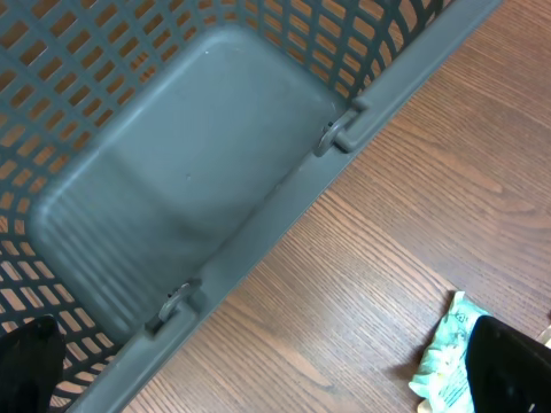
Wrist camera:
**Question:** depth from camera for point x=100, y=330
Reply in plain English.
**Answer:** About 37.2 cm.

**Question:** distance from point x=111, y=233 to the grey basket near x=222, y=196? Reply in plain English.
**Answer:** I get 13.4 cm.

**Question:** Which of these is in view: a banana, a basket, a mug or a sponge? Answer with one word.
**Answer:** Basket

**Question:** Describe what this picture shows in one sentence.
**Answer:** An empty grey plastic basket with holes in its sides sits on a brown wood-grain surface, with a crumpled pale green and white packet near the dark gripper tips at the bottom.

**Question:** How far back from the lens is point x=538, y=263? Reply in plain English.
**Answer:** Looks like 40.9 cm.

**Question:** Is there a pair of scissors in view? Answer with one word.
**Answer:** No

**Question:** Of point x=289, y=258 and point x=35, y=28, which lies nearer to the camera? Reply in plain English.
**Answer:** It looks like point x=35, y=28 is nearer.

